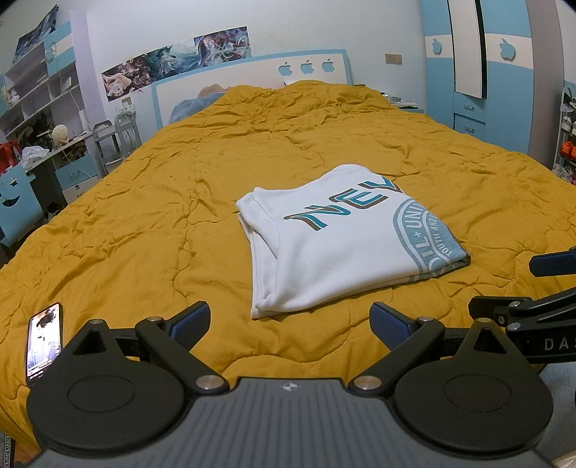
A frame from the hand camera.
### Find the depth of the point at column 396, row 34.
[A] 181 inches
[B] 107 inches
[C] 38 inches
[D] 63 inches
[D]

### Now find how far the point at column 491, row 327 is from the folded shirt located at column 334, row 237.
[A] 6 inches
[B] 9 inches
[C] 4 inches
[B]

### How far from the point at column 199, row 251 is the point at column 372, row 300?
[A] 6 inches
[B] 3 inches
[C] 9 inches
[C]

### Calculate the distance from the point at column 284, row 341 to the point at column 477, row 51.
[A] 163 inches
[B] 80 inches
[B]

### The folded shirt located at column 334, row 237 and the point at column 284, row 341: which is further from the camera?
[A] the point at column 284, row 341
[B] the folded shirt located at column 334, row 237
[B]

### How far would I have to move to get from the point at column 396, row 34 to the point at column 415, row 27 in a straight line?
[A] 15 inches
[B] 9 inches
[B]

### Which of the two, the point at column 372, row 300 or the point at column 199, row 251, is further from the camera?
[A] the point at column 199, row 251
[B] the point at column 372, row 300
[A]

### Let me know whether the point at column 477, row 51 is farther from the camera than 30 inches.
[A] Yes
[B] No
[A]

